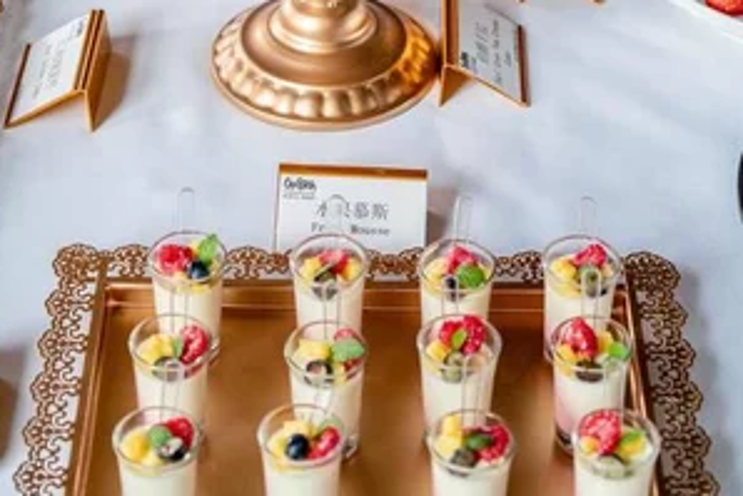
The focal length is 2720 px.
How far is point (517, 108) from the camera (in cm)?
186.6
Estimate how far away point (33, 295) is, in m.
1.72
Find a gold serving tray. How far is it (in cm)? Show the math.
Location: (385, 462)
Edges: (26, 437), (704, 452)
Size in pixels = sqrt((704 - 26)^2 + (452 - 437)^2) = 678 px
Physical size: about 40.4 cm
Distance from the camera = focal length * physical size / size in pixels = 2720 * 40.4 / 678 = 162.1 cm
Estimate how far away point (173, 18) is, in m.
1.95
